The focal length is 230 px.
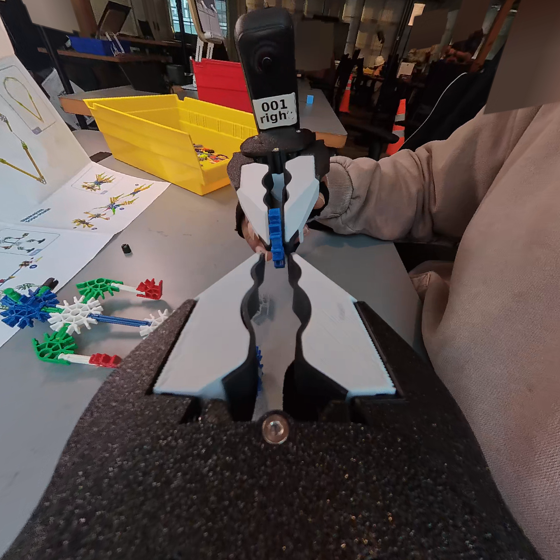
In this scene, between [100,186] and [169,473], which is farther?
[100,186]

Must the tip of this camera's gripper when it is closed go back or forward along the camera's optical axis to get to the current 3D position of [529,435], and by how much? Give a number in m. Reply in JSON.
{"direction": "back", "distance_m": 0.022}

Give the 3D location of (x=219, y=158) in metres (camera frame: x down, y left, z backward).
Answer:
(-0.288, 0.143, -0.559)

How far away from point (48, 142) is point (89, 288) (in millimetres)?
307

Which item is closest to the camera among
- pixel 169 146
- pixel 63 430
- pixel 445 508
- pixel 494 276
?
pixel 445 508

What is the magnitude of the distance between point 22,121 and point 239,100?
19.86 inches

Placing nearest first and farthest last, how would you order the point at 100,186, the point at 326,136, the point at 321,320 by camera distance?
1. the point at 321,320
2. the point at 100,186
3. the point at 326,136

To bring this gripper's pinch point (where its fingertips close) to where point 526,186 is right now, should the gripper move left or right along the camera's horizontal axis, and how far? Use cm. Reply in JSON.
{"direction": "right", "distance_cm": 20.5}

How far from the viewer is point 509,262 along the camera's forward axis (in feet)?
0.593

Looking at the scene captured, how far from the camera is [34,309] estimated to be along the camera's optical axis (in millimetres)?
203

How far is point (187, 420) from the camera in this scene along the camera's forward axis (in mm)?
58

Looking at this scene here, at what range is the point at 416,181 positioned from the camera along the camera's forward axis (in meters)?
0.337

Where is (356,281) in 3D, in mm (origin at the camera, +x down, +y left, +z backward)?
(2, -98, -302)

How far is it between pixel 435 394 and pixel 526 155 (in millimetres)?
267

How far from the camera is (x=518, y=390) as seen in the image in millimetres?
147

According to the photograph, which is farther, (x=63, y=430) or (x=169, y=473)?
(x=63, y=430)

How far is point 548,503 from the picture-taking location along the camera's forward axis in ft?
0.390

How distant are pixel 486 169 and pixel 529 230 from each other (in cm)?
15.6

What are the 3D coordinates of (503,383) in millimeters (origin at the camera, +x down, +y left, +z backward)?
(68, -146, -153)

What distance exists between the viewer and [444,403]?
6.1 cm

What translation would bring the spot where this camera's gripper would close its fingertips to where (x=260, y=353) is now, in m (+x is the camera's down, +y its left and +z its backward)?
(0.077, 0.017, -0.049)

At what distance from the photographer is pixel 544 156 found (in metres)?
0.191

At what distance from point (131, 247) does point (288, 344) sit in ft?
0.797

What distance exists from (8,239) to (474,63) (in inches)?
209.09

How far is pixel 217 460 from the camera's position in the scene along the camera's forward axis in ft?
0.155

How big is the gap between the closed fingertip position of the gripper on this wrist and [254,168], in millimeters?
102
